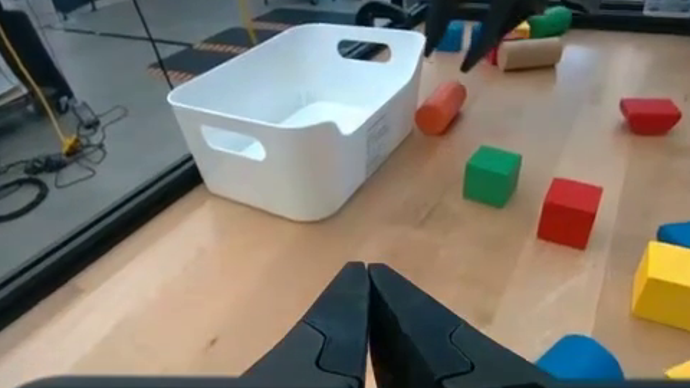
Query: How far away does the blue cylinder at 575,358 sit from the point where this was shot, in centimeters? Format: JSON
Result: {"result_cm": 19.7}
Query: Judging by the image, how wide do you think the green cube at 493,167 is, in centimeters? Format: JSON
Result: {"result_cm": 3.5}
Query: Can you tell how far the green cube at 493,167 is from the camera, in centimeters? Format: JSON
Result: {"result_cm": 32.1}
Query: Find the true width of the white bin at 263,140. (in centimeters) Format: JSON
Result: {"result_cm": 20.0}
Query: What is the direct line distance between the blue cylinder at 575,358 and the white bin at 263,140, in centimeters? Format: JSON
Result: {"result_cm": 20.5}
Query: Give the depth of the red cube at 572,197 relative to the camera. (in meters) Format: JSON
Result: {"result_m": 0.285}
